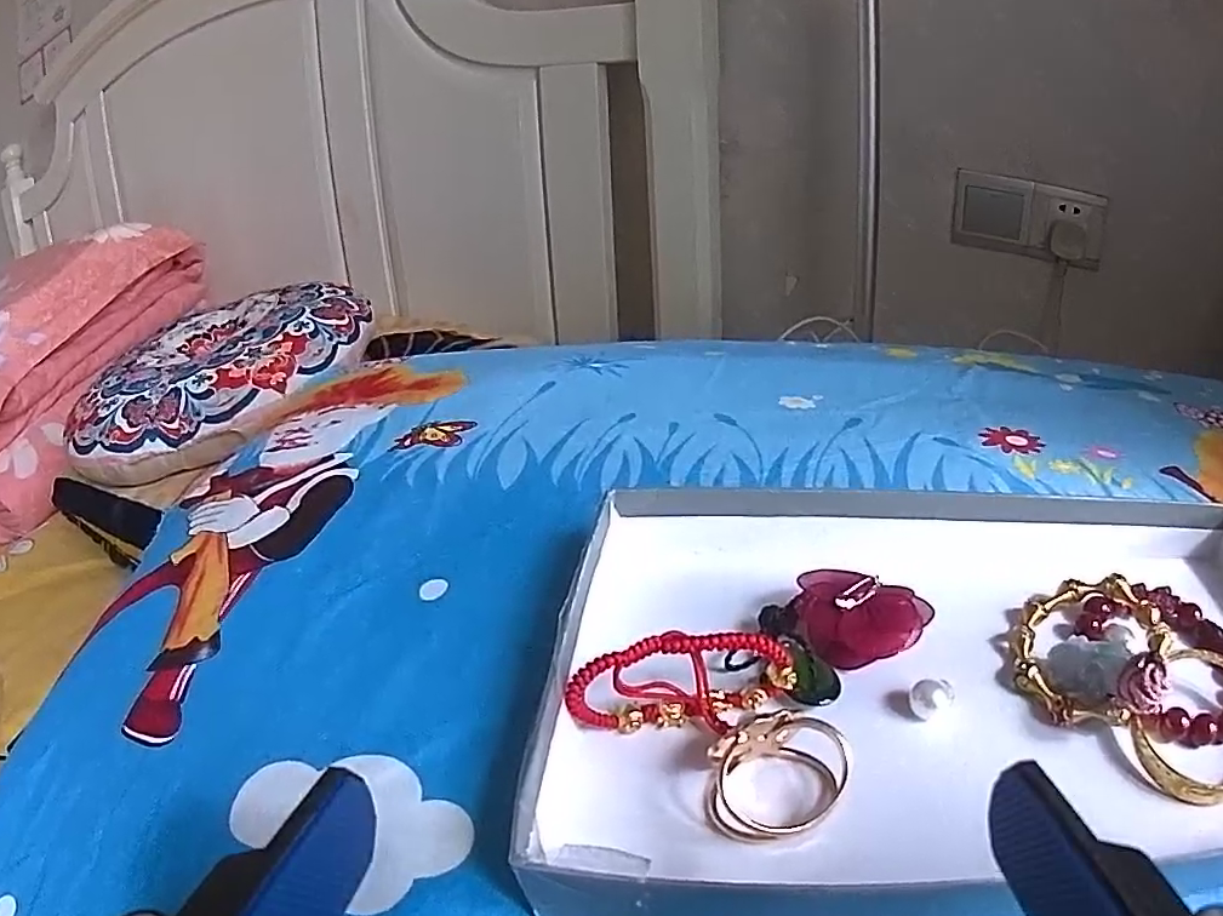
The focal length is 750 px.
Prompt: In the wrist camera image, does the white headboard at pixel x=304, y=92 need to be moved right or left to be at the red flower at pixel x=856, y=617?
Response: Right

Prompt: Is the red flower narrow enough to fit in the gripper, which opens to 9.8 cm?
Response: Yep

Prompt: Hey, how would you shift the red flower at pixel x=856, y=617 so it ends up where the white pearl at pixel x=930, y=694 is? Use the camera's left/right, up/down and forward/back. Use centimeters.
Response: Right 2.3 cm, down 2.5 cm and back 1.2 cm

